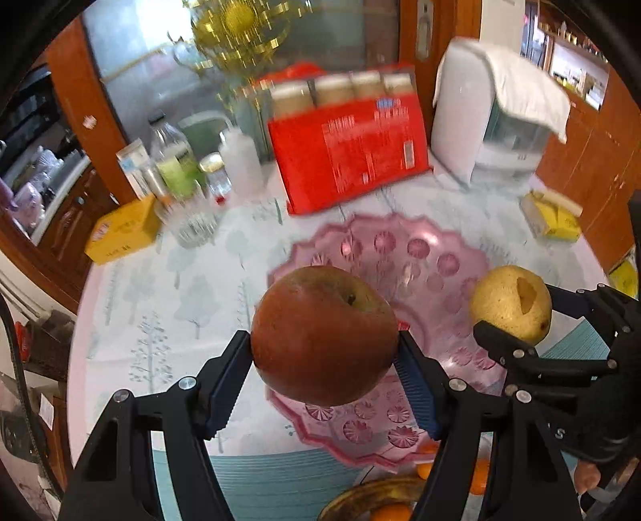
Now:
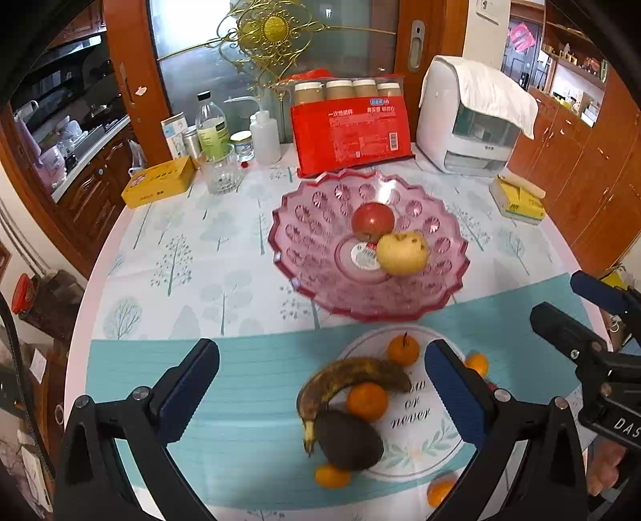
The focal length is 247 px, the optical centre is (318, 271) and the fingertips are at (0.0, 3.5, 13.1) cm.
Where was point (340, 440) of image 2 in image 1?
out of view
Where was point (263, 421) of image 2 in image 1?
out of view
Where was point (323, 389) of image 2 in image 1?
[345, 518]
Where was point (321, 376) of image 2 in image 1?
[341, 505]
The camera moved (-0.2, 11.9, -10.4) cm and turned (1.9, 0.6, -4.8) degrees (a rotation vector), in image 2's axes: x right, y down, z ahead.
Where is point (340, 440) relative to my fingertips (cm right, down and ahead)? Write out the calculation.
Same point in image 1: out of view, so can't triangulate
Estimated depth ≈ 19.5 cm
Right of the camera ≈ 2.0 cm
Down from the camera ≈ 16.1 cm
From the fingertips = (right, down, depth) - fingertips = (2.0, 16.1, 19.5) - (0.0, 3.5, 13.1) = (2.0, 12.6, 6.4) cm
If I closed now, would that point be between the fingertips? no
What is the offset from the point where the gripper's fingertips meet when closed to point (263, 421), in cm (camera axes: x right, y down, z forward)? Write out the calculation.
Same point in image 1: out of view, so can't triangulate
Estimated depth ≈ 24.5 cm
Right of the camera ≈ -6.5 cm
Down from the camera ≈ 17.6 cm
From the fingertips = (right, down, depth) - fingertips = (-6.5, 17.6, 24.5) - (0.0, 3.5, 13.1) = (-6.5, 14.1, 11.4) cm
If I closed now, would that point be between the fingertips? no
